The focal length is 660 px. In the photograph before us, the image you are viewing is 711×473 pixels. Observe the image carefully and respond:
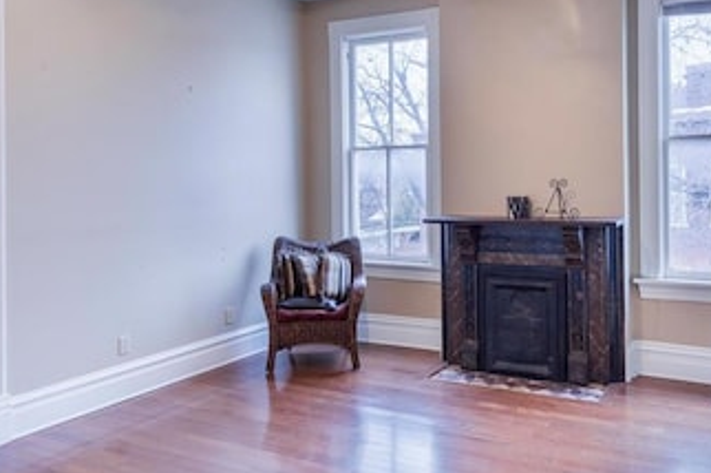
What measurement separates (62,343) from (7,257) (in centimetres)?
59

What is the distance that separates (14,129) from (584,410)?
3354 millimetres

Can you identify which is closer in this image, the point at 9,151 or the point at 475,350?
the point at 9,151

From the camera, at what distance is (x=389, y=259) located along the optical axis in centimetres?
529

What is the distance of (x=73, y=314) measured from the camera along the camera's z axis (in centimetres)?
398

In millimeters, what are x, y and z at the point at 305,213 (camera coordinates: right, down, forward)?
(-388, -214, 5689)

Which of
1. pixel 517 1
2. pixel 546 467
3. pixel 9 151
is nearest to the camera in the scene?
pixel 546 467

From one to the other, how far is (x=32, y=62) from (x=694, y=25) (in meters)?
3.85

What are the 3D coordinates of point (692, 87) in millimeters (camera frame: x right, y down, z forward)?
(2142, -943, 3898)

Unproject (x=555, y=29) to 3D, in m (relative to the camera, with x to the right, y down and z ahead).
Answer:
(1.32, -1.36, 4.12)

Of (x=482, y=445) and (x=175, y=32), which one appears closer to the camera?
(x=482, y=445)

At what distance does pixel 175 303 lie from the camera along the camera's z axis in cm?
461

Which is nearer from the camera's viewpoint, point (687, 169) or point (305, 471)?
point (305, 471)

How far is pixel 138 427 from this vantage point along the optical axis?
3787 mm

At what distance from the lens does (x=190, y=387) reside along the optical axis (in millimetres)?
4436

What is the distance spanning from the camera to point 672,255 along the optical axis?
4068 millimetres

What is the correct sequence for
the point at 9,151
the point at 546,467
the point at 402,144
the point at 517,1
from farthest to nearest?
the point at 402,144
the point at 517,1
the point at 9,151
the point at 546,467

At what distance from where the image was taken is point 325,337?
4.66 metres

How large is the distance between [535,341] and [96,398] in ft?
8.59

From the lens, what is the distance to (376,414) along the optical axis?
375 centimetres

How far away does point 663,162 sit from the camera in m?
4.04

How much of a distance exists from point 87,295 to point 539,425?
2.62 metres

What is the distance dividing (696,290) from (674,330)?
0.99ft
